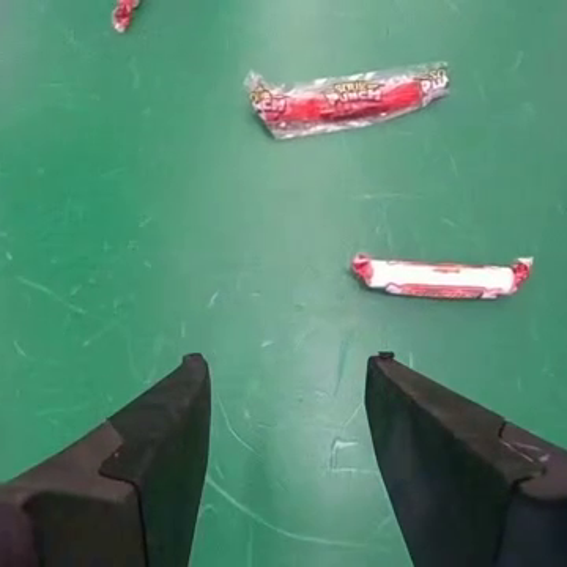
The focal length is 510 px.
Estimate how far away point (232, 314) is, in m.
0.227
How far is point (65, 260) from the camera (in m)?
0.234
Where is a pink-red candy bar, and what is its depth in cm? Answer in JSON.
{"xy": [399, 276], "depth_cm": 22.3}
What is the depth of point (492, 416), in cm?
7.6
